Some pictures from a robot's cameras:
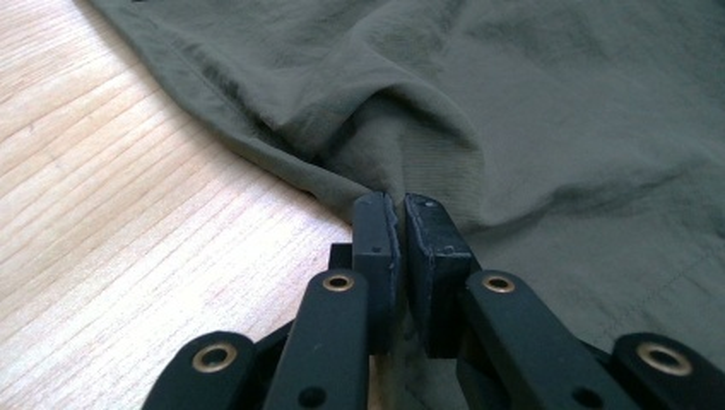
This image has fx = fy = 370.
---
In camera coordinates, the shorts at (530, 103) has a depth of 14 cm.
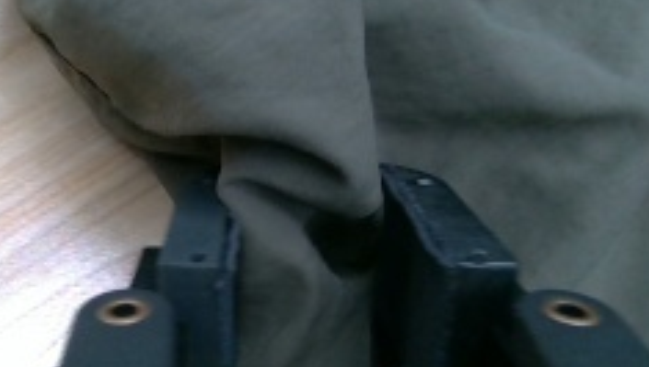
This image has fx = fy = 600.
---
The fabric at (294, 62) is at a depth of 8 cm.
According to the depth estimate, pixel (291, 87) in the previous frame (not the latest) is 12 cm from the camera.
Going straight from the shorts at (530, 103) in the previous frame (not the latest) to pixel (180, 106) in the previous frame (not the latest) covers 13 cm.
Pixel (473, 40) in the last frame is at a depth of 11 cm.
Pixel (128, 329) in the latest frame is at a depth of 6 cm.
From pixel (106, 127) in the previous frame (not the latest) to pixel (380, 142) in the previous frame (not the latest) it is 9 cm.
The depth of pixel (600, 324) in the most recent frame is 7 cm.
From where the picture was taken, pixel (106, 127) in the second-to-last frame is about 12 cm away.
